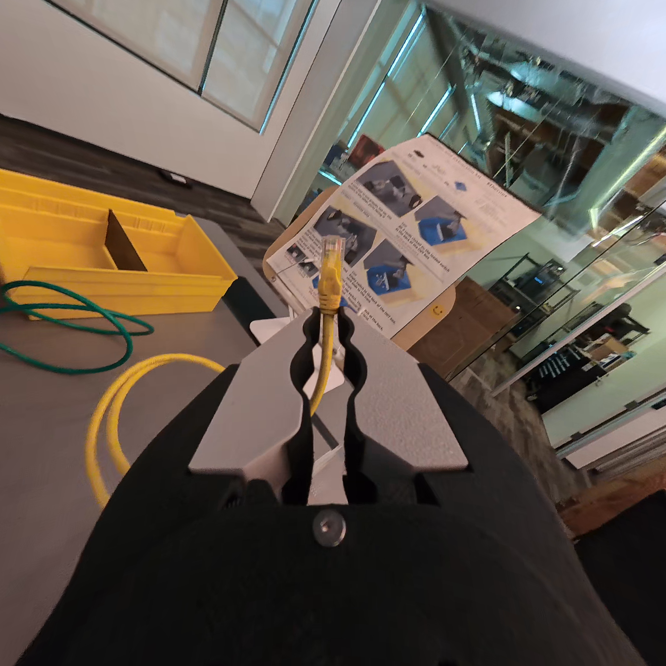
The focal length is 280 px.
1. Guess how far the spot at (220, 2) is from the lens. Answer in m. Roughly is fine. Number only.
2.19
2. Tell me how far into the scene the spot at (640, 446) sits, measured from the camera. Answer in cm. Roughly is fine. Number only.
333
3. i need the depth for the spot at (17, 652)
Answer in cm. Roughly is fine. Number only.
21
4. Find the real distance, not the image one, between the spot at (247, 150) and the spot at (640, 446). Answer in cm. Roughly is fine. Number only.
572
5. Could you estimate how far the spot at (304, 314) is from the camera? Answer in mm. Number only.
127
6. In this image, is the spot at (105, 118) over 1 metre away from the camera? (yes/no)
Yes.
